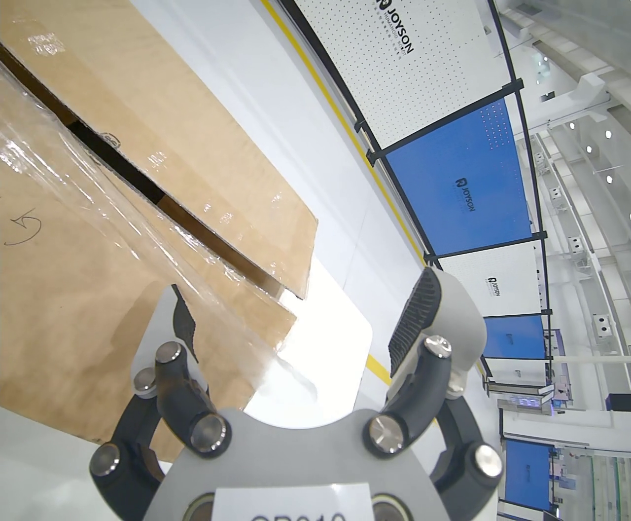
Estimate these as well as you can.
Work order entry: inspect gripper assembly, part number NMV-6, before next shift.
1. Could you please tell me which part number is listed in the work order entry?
NMV-6
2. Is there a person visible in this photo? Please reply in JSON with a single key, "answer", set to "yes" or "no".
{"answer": "no"}
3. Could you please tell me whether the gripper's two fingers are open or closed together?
Open
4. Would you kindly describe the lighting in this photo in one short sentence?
The scene is brightly lit, with a washed-out white glare on parts of the floor.
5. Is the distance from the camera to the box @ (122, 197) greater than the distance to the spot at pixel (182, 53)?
no
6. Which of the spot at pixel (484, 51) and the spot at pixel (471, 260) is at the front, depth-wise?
the spot at pixel (484, 51)
